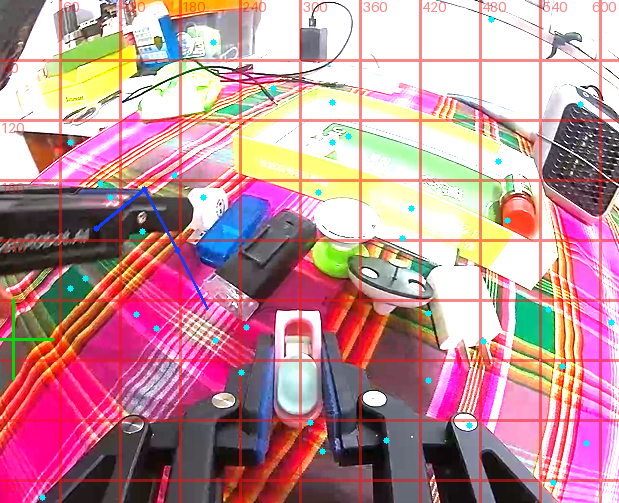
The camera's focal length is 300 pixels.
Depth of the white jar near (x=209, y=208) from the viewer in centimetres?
16.6 centimeters.
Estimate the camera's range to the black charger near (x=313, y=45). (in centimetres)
41.8 centimeters.
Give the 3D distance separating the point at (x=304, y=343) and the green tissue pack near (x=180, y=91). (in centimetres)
33.0 centimeters.
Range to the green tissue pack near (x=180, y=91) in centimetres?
29.6 centimeters.
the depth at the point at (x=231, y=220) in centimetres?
17.1 centimeters.
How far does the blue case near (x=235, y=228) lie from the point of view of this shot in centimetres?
16.7 centimeters.
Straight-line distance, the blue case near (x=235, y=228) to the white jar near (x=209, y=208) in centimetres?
2.0 centimeters.
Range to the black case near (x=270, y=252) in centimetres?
14.8 centimeters.
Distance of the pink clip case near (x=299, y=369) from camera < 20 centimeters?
Yes.
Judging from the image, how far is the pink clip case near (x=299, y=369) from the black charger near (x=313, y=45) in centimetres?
50.4 centimeters.
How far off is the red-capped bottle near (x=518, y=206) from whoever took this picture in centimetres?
17.9 centimeters.
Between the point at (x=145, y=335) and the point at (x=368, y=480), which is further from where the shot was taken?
The point at (x=145, y=335).
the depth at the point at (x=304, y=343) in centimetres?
10.9 centimeters.
